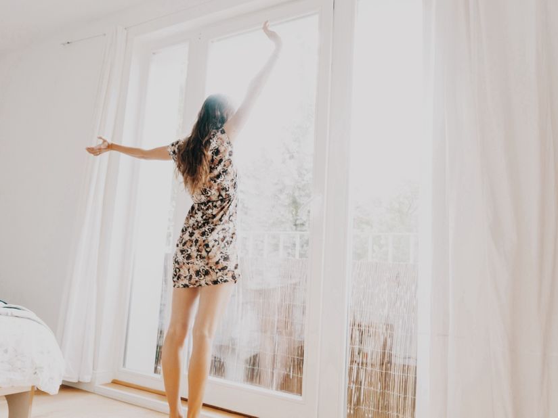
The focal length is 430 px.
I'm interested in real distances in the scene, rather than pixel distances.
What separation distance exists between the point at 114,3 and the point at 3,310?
7.75 ft

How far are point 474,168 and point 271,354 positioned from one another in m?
1.40

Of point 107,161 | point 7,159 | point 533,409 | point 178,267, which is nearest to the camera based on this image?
point 533,409

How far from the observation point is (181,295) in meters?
1.89

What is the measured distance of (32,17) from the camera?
3.32 metres

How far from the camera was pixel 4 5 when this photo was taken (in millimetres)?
3181

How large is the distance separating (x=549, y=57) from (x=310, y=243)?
4.20 ft

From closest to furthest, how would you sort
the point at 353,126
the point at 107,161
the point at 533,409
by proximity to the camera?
the point at 533,409 → the point at 353,126 → the point at 107,161

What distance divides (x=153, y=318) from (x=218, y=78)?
65.5 inches

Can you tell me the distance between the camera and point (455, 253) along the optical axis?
1763mm

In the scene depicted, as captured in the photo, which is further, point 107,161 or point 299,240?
point 107,161

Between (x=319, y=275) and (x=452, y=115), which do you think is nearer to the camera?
(x=452, y=115)

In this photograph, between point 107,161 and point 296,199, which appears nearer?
point 296,199

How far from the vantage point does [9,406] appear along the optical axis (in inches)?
72.5

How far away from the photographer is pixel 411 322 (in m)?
2.07

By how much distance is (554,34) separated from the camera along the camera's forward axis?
179 cm

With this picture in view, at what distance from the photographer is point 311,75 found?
2.48 m

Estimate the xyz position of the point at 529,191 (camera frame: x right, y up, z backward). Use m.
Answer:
(0.94, 0.06, -1.69)

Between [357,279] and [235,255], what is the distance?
0.68m

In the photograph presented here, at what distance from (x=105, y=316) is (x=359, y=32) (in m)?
2.37

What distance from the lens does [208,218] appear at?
188cm

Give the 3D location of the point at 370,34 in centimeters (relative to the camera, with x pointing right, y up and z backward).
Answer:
(49, 94, -235)

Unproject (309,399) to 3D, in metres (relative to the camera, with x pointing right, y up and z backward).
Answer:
(0.15, -0.94, -2.13)
